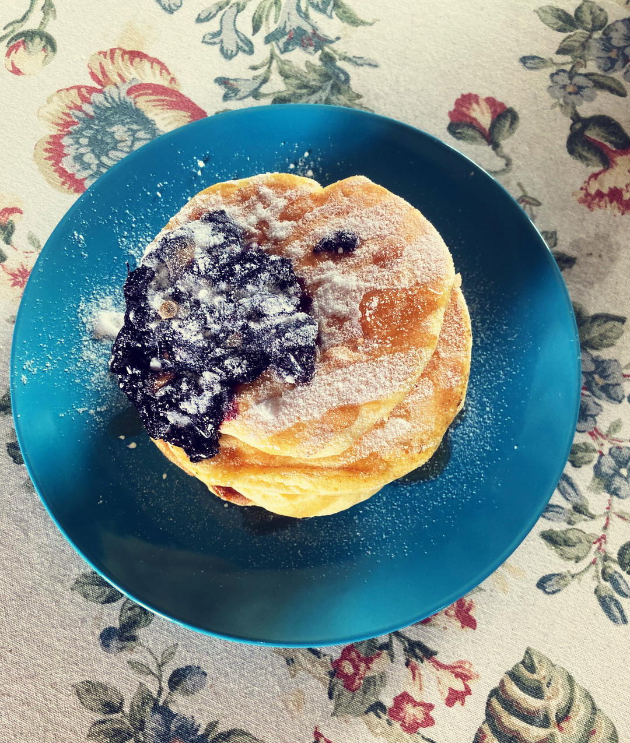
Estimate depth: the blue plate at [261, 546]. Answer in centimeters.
The distance between the lens and the blue plate at [261, 546] is 38.0 cm.
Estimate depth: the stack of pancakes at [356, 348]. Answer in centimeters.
The distance between the lens and the stack of pancakes at [356, 348] is 32.8 cm.
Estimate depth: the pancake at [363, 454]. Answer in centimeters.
The distance between the lens and the pancake at [363, 454] is 33.4 cm.
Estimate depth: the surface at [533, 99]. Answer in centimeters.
The distance between the lens and the surface at [533, 99] is 43.6 cm.
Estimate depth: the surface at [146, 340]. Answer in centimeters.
The distance between the lens and the surface at [146, 340] is 32.6 cm.
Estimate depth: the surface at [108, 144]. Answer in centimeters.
The distance between the lens and the surface at [108, 144] is 43.0 cm.
